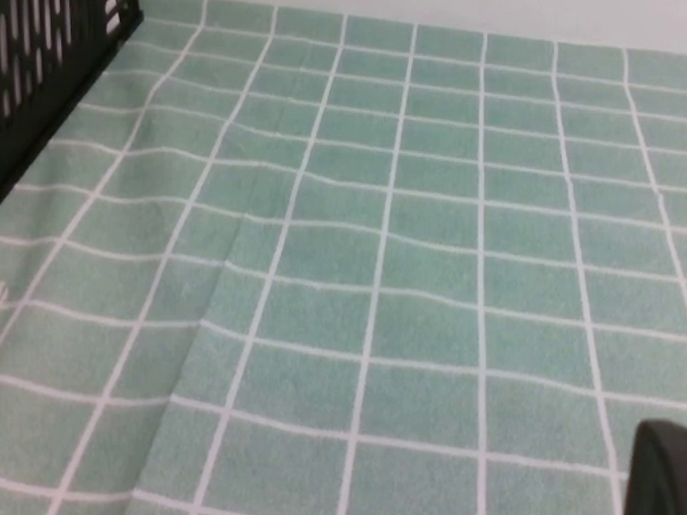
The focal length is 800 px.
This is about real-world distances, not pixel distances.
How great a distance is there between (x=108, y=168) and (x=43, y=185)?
0.109 feet

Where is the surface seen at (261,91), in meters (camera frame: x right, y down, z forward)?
(-0.050, -0.102, 0.495)

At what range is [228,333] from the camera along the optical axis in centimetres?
34.5

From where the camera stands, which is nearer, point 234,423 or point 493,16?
point 234,423

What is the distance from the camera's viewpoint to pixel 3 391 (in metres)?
0.318

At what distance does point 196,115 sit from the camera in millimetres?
469

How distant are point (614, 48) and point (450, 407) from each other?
347 mm

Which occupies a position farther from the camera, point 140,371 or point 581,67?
point 581,67

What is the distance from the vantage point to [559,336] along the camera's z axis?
355 mm

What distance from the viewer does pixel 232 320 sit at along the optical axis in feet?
1.151

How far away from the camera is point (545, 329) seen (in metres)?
0.358

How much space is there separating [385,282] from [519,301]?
6.3 centimetres

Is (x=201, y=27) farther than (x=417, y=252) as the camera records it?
Yes

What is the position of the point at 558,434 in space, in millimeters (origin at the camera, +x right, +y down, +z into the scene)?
(84, 70, 315)

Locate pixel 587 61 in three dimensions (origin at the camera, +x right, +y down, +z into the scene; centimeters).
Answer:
(16.6, -13.3, 54.6)

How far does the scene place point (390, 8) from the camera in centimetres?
56.2

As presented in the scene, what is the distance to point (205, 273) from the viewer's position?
372 millimetres

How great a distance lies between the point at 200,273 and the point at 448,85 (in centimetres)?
22.8

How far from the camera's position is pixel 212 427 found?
0.308 m

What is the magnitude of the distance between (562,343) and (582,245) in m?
0.072

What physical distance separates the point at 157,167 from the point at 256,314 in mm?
120
